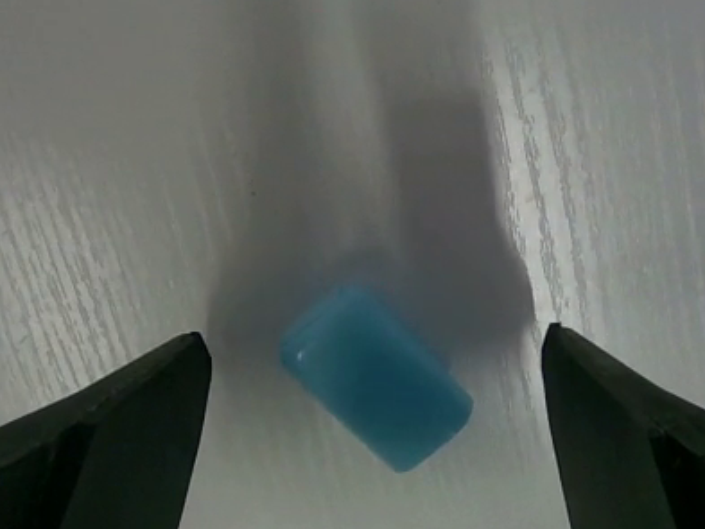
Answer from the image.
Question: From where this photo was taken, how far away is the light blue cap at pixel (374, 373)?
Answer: approx. 14.9 centimetres

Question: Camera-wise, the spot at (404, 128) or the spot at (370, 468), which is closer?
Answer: the spot at (404, 128)

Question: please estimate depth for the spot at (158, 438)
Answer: approx. 11.9 centimetres

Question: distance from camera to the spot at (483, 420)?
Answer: approx. 16.9 centimetres

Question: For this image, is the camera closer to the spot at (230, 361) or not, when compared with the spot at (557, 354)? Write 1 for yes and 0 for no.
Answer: 0

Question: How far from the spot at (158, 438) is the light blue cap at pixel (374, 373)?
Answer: approx. 4.8 centimetres

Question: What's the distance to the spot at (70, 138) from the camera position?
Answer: approx. 14.7 centimetres

